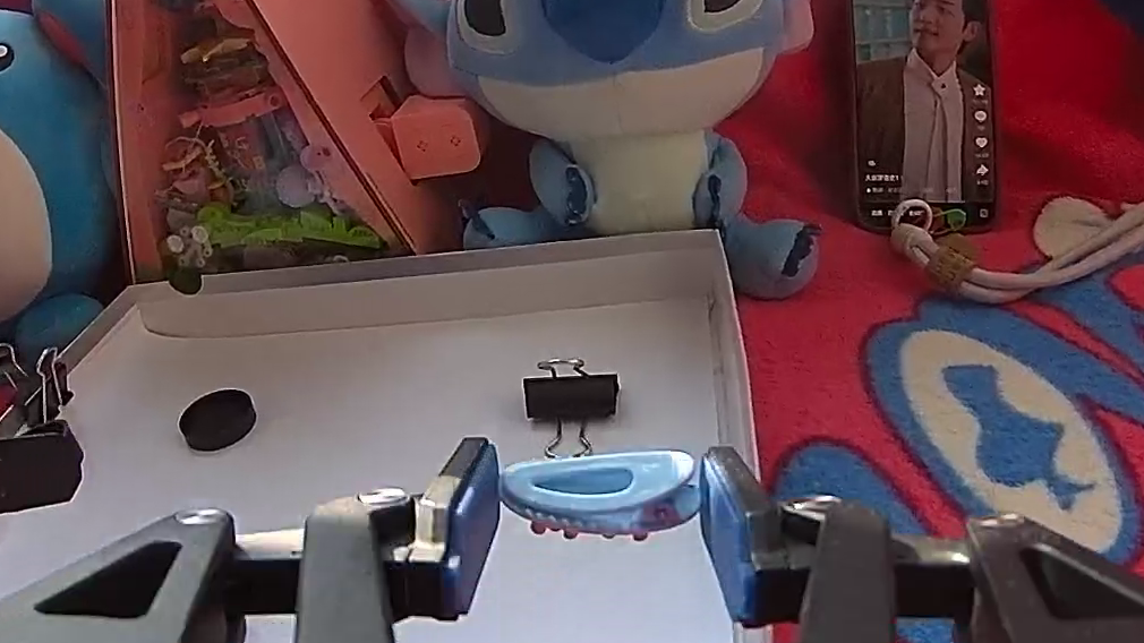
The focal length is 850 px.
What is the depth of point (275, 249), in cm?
39.8
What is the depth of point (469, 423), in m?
0.317
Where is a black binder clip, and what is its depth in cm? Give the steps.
Pixel: (565, 393)
Edge pixels: (525, 411), (617, 402)
Size in the image = sqrt((617 - 525)^2 + (411 - 402)^2) = 92 px
Actual size ≈ 3.5 cm
Distance from the camera = focal length * actual size / size in the image = 850 * 3.5 / 92 = 32.3 cm
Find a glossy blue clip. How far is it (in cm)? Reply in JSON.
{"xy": [604, 509], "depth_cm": 13.1}
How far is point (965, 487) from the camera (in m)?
0.251
